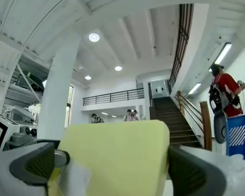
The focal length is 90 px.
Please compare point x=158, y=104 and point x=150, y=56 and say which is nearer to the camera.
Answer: Point x=158, y=104
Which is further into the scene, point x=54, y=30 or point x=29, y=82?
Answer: Point x=54, y=30
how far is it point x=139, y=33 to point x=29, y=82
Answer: Around 6.56 m
